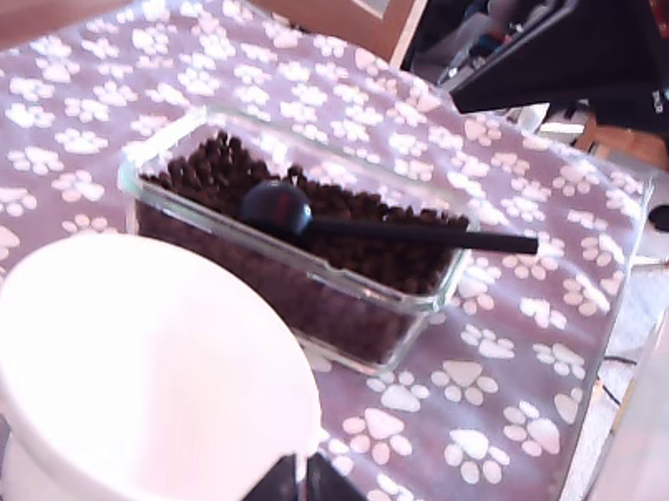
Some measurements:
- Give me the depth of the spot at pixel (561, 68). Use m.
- Its depth is about 0.334m.
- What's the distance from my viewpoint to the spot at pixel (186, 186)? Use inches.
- Estimated at 16.5in.
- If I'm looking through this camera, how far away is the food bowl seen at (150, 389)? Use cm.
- 30.0cm from the camera.
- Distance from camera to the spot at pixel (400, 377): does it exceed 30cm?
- Yep.
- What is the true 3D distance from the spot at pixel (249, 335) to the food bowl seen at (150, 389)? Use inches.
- It comes to 1.9in.
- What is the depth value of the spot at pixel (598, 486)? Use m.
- It's about 0.373m away.
